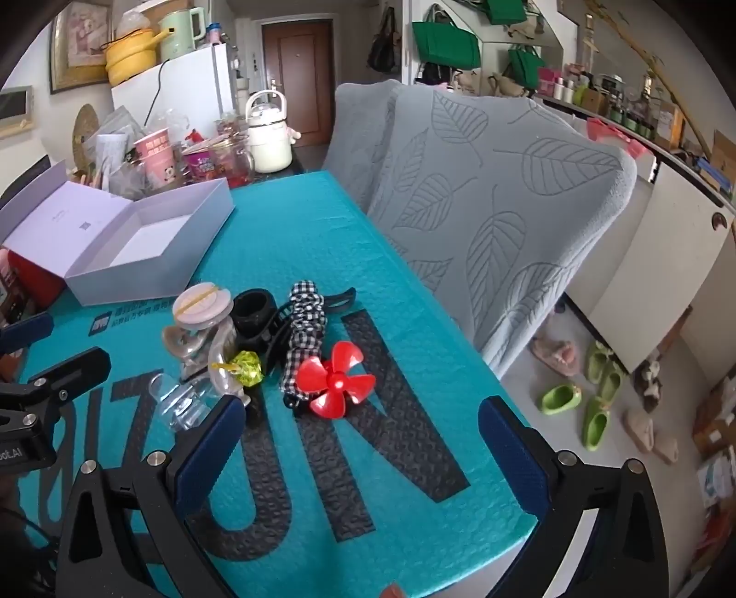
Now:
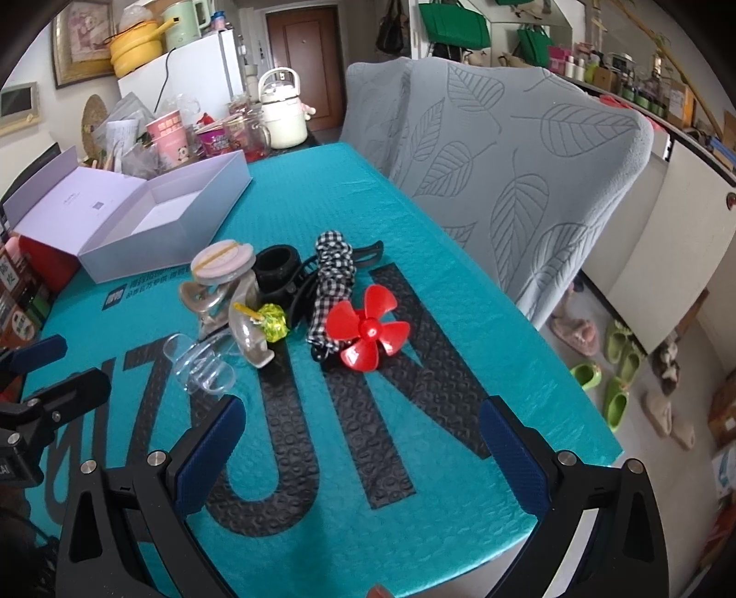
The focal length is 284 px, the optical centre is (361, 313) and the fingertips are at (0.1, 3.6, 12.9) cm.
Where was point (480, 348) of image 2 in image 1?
[441, 399]
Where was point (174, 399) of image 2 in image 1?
[160, 435]
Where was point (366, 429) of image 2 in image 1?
[333, 472]
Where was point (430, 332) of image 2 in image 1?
[395, 382]
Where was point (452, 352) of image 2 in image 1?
[415, 402]
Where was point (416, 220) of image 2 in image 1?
[391, 263]
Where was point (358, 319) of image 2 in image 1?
[326, 372]
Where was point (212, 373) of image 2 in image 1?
[194, 413]
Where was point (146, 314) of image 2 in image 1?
[132, 346]
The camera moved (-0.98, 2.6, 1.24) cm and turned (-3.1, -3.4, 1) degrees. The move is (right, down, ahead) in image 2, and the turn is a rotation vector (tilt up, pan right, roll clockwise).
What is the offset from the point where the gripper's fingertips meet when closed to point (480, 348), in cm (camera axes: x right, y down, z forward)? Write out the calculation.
Same point in image 1: (441, 399)
Lens distortion: too large to triangulate
Depth ≈ 17.4 cm
Right of the camera ≈ 7.8 cm
Down from the camera ≈ 2.3 cm
From the fingertips = (right, down, depth) - fingertips = (7.8, 2.3, 17.4) - (0.1, 3.6, 12.9) = (7.7, -1.3, 4.5) cm
Between the fingers? no
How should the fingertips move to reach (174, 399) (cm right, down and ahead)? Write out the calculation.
Same point in image 1: (160, 435)
Lens distortion: too large to triangulate
Depth ≈ 17.2 cm
Right of the camera ≈ -14.0 cm
Down from the camera ≈ 6.4 cm
From the fingertips = (right, down, depth) - fingertips = (-14.0, 6.4, 17.2) - (0.1, 3.6, 12.9) = (-14.1, 2.8, 4.3) cm
Between the fingers? no
